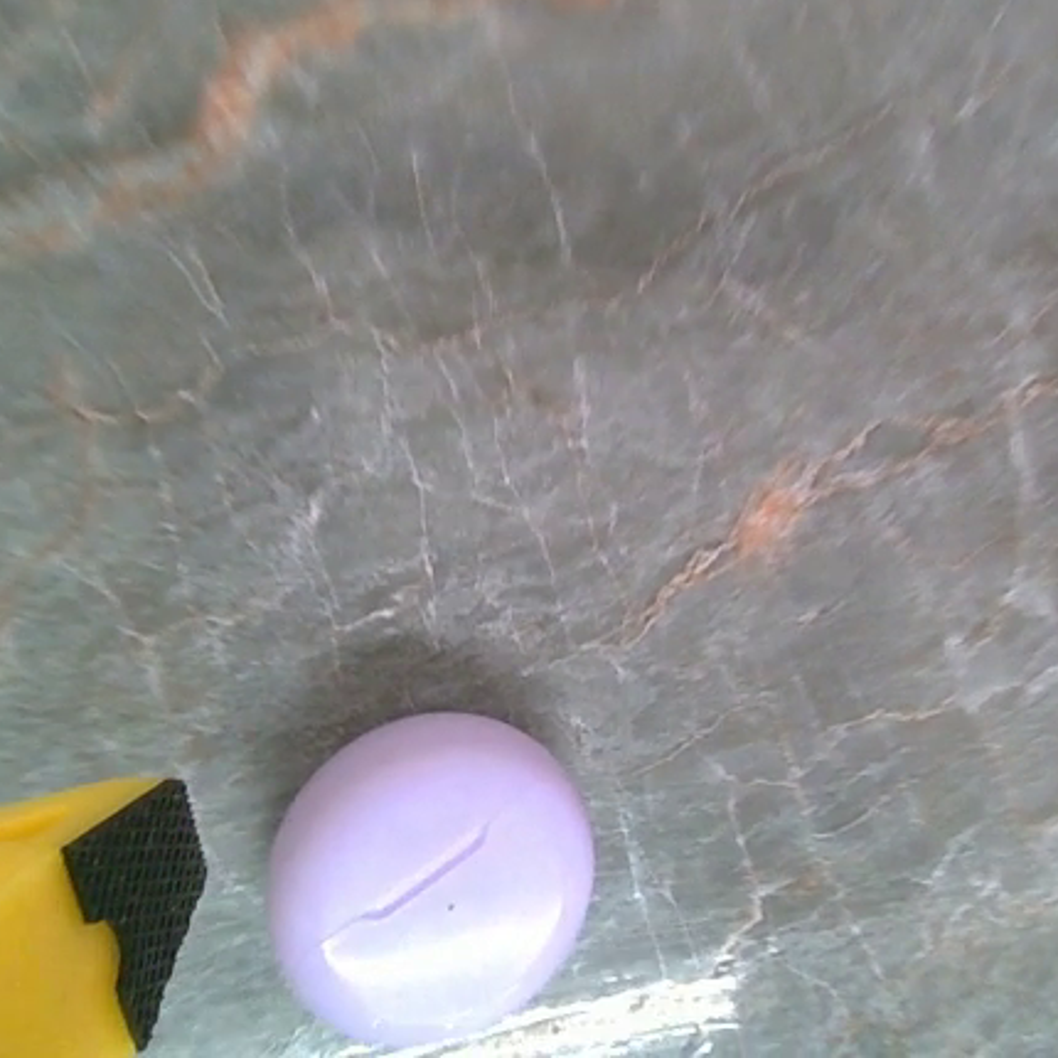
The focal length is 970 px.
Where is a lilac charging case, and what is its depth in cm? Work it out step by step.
Pixel: (431, 859)
Edge pixels: (269, 879), (591, 879)
Span in the image = 591 - 269 = 322 px
True span ~ 4.7 cm
Depth = focal length * true span / span in the image = 970 * 4.7 / 322 = 14.2 cm
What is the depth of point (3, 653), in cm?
13.5
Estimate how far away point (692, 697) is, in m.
0.177
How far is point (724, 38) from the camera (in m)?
0.176
